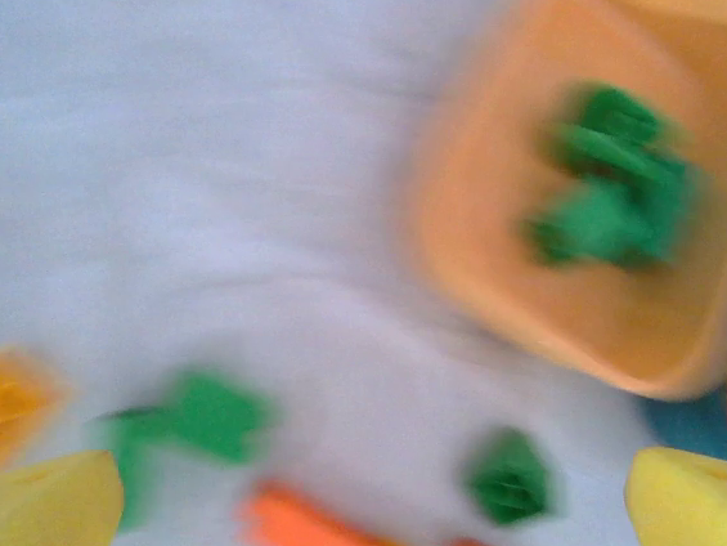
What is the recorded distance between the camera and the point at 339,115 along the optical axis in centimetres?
26.2

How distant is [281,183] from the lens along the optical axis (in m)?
0.247

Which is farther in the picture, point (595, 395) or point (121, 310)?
point (595, 395)

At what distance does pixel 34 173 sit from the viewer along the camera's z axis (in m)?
0.217

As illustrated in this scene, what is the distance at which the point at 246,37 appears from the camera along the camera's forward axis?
0.832 feet

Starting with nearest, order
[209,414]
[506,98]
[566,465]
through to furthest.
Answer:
[209,414]
[566,465]
[506,98]

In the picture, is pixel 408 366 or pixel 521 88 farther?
pixel 521 88

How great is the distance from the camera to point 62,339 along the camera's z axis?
0.210 meters

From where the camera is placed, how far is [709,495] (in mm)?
71

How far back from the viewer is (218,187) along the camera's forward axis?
0.238 m

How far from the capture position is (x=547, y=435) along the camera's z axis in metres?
0.268

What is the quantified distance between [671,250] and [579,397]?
0.094 m

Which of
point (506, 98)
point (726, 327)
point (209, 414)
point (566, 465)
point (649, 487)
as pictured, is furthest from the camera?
point (506, 98)

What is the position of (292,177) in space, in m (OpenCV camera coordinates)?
(-0.035, -0.047, 0.250)

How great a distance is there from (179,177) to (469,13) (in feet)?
0.625

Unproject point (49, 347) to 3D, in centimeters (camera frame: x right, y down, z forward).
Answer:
(-13.0, 3.1, 20.8)

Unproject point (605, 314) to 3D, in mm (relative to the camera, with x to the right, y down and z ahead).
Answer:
(138, 24, 285)

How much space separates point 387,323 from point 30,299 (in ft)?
0.516

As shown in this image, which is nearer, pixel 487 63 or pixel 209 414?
pixel 209 414

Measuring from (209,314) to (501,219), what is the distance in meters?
0.160

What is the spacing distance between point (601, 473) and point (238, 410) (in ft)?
0.661

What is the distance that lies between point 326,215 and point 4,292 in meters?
0.141

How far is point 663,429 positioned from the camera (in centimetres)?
26.8
